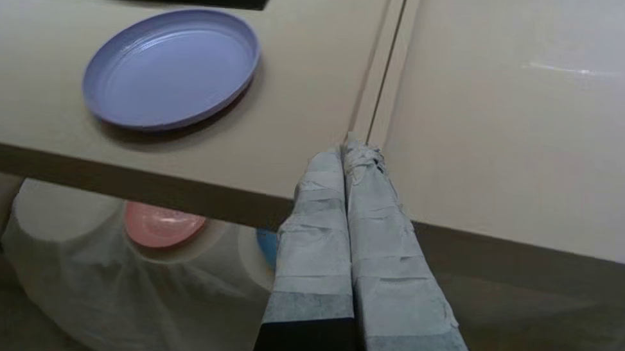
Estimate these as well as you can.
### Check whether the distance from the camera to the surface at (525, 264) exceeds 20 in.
No.

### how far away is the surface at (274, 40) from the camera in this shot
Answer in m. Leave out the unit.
0.482

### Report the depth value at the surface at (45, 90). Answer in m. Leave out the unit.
0.469

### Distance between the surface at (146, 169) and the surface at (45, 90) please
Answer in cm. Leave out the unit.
19.7

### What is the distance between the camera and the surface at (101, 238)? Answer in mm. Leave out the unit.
851

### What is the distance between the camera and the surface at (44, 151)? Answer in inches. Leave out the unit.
16.3

